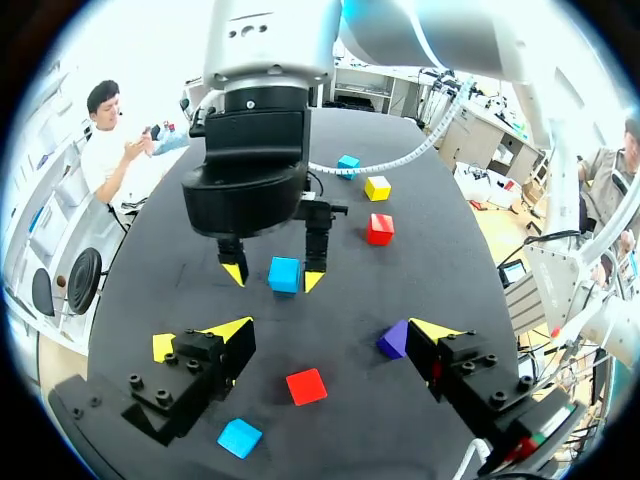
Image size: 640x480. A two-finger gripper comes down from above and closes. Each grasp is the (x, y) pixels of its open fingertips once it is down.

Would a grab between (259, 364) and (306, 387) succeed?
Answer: No

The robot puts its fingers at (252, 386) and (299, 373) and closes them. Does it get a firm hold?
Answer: No

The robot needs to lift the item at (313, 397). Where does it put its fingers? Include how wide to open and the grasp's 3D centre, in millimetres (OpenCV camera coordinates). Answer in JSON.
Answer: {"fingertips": [[282, 392], [331, 377]], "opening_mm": 52, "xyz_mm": [-23, 140, 174]}

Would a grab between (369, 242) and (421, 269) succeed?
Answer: No

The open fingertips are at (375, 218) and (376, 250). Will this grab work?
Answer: Yes

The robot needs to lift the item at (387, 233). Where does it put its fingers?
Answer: [[359, 231], [395, 235]]

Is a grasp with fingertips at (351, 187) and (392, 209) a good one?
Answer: No

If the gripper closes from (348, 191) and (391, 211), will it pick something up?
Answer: No

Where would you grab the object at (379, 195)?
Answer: [[355, 183], [396, 203]]

